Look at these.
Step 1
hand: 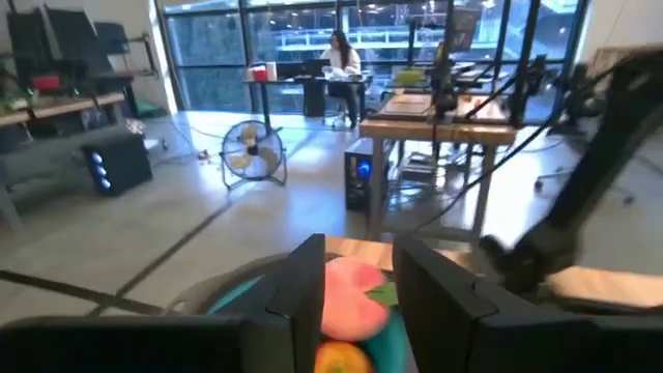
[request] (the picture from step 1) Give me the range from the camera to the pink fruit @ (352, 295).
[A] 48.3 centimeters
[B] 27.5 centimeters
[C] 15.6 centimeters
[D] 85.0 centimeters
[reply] B
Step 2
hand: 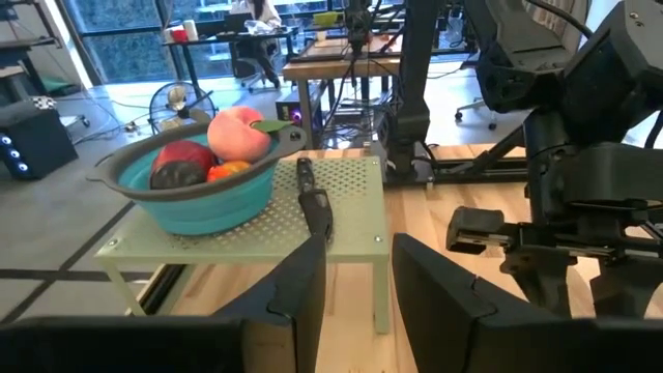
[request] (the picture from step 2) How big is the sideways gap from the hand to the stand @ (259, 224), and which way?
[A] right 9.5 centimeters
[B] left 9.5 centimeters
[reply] B
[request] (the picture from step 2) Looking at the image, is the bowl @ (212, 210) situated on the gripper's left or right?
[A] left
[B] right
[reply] A
